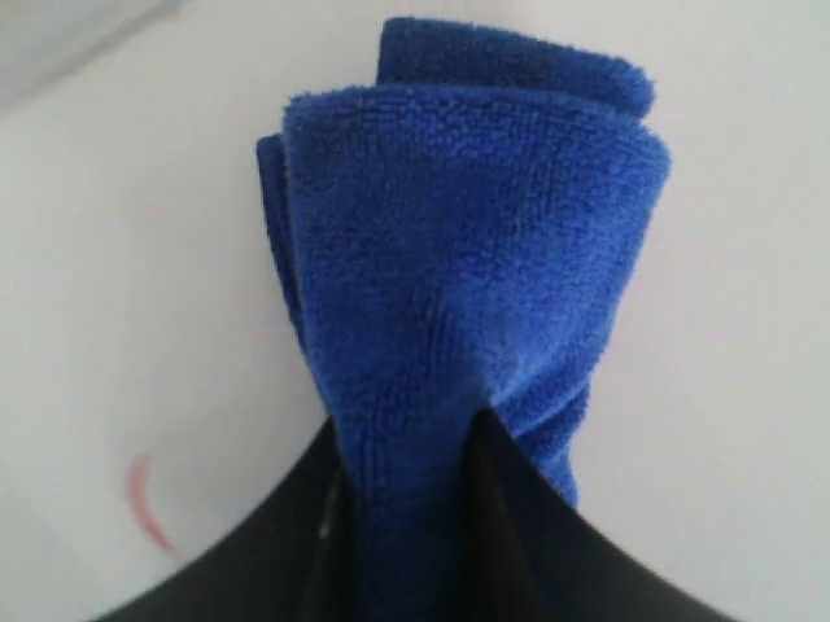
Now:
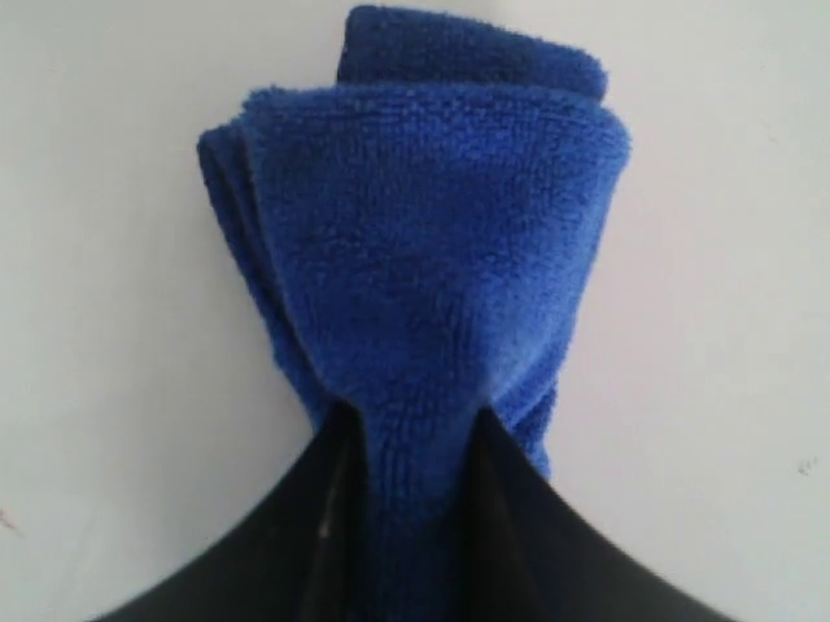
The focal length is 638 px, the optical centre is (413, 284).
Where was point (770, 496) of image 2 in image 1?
out of view
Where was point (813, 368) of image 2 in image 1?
out of view
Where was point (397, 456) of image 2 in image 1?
on the gripper
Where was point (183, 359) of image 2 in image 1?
hidden
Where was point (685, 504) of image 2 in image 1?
out of view
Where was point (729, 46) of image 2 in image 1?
out of view
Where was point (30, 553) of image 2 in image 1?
hidden
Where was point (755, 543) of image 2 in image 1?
out of view
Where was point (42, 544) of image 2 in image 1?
hidden
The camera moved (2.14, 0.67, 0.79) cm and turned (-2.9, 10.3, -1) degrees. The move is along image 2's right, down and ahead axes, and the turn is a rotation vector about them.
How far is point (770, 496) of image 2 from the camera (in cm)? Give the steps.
In image 1: out of view, so can't triangulate
Depth by eye ≈ 18.3 cm
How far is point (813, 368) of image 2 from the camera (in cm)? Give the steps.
In image 1: out of view, so can't triangulate
Depth by eye ≈ 18.4 cm
